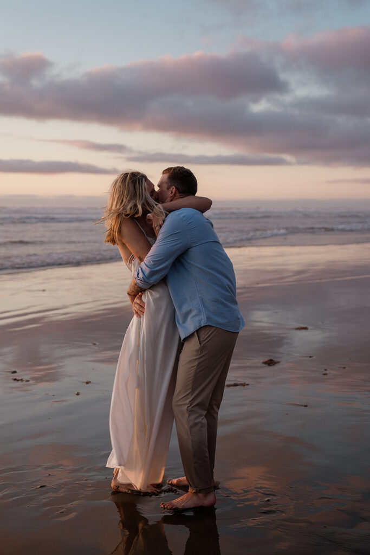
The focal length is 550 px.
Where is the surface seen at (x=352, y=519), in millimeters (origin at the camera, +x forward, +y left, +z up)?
(2857, -871, -1258)

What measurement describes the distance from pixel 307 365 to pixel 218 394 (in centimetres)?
254

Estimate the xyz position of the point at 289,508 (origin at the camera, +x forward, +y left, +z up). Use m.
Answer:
(3.00, -0.57, -1.26)

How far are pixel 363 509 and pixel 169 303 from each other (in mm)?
1535

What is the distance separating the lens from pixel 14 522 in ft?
9.45

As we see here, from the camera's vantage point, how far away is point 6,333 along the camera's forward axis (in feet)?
23.5

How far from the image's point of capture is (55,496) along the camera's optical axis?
124 inches

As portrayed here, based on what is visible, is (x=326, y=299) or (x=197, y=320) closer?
(x=197, y=320)

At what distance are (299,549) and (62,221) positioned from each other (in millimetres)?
35117

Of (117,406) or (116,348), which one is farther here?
(116,348)

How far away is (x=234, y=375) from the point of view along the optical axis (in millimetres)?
5359

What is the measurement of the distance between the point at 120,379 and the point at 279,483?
1.14 meters

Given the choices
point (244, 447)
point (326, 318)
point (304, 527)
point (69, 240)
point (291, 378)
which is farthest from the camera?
point (69, 240)

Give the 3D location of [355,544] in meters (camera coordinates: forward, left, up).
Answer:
(2.63, -0.82, -1.28)

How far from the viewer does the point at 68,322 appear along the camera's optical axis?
7809mm

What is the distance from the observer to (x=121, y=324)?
302 inches

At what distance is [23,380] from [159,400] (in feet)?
8.16

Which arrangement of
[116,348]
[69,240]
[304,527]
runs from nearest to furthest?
1. [304,527]
2. [116,348]
3. [69,240]

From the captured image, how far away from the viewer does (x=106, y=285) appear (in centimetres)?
1111

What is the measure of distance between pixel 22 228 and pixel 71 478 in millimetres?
27795

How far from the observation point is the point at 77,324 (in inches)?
302

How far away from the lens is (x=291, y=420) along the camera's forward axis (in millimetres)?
4168

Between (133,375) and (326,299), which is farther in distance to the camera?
(326,299)
